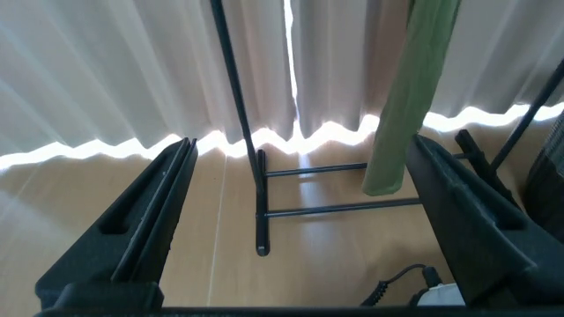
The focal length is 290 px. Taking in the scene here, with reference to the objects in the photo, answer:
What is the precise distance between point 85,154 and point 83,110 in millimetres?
243

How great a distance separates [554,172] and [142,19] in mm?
1230

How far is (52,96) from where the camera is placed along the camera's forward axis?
3.165ft

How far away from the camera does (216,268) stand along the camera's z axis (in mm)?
850

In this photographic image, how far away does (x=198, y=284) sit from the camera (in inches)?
32.43

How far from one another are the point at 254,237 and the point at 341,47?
64.3cm

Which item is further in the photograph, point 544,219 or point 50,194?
point 50,194

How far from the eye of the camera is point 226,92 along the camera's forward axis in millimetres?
940

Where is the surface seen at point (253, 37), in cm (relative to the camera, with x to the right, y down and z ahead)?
(-7.5, -35.5, 82.1)

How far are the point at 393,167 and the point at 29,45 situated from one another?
105.3cm

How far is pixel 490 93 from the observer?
3.181 ft

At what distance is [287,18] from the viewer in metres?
0.78

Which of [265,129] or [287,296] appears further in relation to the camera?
[265,129]

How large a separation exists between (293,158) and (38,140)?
3.296 feet

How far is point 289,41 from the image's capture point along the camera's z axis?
2.726 ft

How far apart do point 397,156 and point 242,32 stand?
533mm

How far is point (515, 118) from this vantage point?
105.0 cm

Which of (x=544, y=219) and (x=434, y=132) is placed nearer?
(x=544, y=219)

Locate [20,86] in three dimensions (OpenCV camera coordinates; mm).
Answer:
(-846, -243, 928)

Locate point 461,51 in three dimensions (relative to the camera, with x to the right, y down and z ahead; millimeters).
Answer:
(559, -336, 869)

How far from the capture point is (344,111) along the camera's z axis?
1.07 metres
